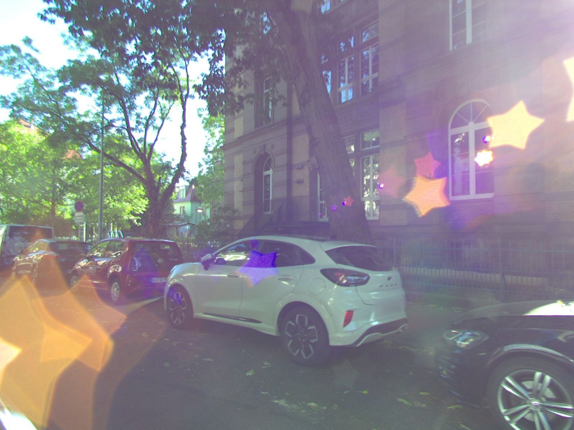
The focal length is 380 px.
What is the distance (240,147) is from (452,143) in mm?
12788

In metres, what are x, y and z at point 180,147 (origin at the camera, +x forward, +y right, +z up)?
(19.52, -5.48, 3.41)

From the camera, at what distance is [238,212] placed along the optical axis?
846 inches

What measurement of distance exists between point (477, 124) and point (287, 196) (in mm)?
8941

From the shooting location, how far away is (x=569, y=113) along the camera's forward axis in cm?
916

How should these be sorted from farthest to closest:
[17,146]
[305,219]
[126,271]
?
[17,146] → [305,219] → [126,271]

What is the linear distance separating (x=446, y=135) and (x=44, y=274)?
12.7m

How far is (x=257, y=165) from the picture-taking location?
20138 mm

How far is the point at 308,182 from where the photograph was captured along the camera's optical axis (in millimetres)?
16955

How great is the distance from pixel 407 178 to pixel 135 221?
145 feet

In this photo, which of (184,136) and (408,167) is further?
(184,136)

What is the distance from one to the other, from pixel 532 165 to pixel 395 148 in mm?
4619

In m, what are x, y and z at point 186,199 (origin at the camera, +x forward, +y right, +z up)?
(69.41, -18.34, 2.84)

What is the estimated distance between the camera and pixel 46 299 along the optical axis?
9.13 metres

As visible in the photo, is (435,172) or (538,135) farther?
(435,172)

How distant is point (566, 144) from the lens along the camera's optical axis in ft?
30.1

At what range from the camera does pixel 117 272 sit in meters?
8.18

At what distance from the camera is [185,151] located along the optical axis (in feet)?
64.2

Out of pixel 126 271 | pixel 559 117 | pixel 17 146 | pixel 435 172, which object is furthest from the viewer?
pixel 17 146

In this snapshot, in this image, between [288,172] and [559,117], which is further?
[288,172]

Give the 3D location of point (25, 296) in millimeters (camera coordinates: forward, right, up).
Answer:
(9759, -6636, -2004)

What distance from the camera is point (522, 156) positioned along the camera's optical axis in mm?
9729

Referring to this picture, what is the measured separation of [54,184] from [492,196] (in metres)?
29.0
